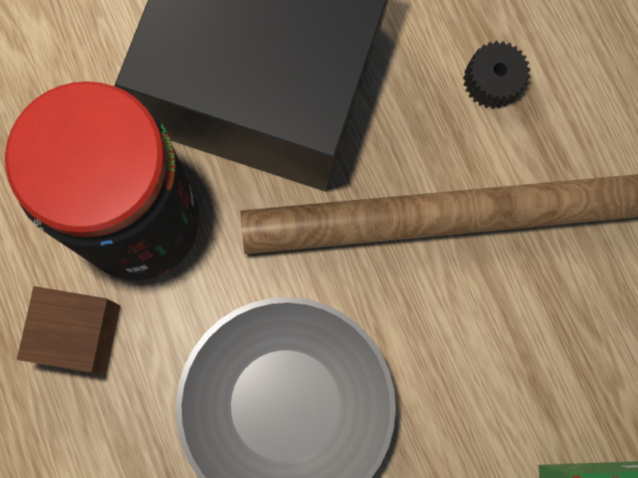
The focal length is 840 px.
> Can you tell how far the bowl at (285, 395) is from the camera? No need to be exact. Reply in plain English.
In this image, the depth of the bowl at (285, 395) is roughly 46 centimetres.
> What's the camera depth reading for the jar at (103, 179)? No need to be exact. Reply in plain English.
The distance from the camera to the jar at (103, 179) comes out to 34 centimetres.
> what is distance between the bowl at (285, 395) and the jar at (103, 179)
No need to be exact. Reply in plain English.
Measured in 3D, the distance from the bowl at (285, 395) to the jar at (103, 179) is 18 centimetres.
